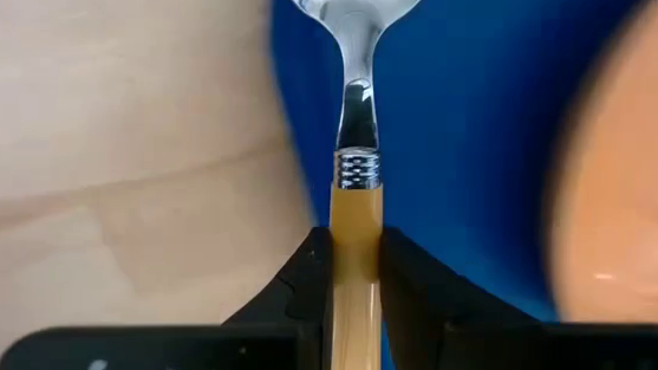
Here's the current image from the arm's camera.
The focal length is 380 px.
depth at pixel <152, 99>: 15.2 centimetres
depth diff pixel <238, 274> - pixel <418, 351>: 11.8 centimetres
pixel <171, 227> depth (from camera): 17.0 centimetres
